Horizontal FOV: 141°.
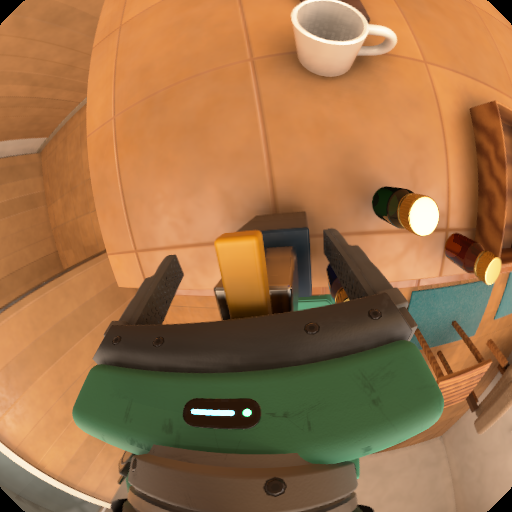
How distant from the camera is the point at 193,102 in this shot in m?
0.177

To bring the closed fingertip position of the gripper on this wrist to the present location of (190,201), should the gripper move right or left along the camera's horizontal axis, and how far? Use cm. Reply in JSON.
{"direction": "left", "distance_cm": 6.8}

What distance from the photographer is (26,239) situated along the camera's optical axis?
4.403 feet

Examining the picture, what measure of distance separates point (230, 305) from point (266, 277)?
0.69 inches

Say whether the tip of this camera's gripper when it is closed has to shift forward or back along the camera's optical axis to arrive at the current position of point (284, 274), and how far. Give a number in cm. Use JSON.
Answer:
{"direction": "back", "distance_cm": 6.3}

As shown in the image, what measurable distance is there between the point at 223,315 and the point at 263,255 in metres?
0.036

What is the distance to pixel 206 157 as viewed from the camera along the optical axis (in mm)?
197

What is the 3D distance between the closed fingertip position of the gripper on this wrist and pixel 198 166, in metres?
0.120

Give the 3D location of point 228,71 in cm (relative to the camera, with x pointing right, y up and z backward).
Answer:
(-2.9, 19.5, -15.7)

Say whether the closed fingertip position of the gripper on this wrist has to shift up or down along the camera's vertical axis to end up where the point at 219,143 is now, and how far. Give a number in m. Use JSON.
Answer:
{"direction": "up", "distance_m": 0.113}

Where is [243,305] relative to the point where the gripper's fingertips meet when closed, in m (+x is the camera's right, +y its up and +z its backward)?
(0.000, -0.021, 0.076)

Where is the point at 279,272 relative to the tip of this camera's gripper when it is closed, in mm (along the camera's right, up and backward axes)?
(16, -9, 60)

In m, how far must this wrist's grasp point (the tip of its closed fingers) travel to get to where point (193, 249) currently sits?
0.111

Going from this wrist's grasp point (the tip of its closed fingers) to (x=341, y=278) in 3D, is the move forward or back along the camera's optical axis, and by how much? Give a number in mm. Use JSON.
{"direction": "back", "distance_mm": 36}

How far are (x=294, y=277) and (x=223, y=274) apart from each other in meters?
0.038

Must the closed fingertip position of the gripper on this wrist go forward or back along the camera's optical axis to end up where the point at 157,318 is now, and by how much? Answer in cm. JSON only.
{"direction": "back", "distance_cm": 4.2}

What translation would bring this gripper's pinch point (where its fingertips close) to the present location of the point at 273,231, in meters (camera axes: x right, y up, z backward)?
(0.016, 0.014, 0.018)

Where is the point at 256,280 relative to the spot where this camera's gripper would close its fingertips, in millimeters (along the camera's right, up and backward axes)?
(5, -10, 81)

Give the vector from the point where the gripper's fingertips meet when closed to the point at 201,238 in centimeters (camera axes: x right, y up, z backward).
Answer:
(-5.7, 1.8, -7.9)

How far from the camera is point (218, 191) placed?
0.683ft
